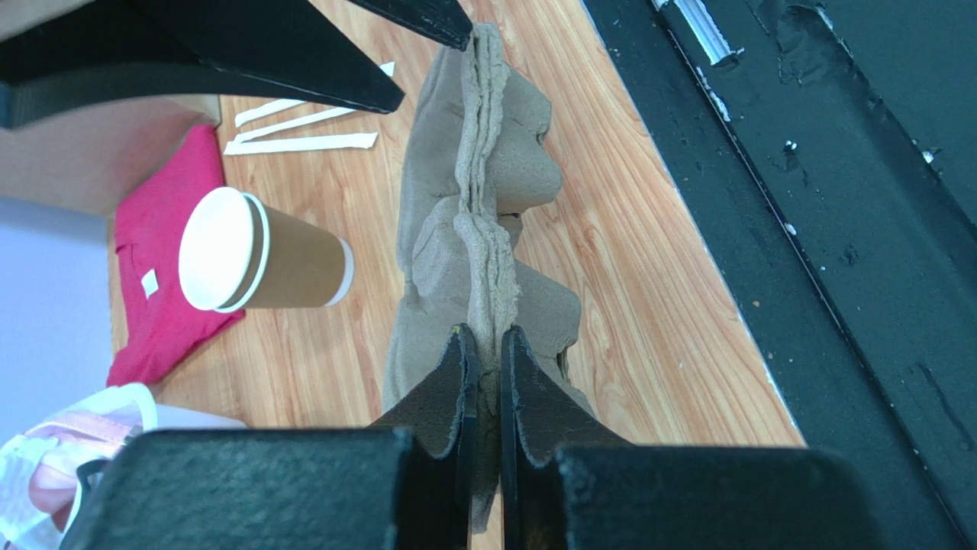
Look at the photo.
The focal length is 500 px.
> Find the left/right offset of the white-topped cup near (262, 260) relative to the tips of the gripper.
Left by 15.9 cm
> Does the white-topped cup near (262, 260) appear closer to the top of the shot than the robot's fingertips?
Yes
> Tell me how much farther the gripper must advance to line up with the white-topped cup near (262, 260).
About 14.3 cm
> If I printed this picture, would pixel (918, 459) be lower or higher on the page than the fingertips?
Lower
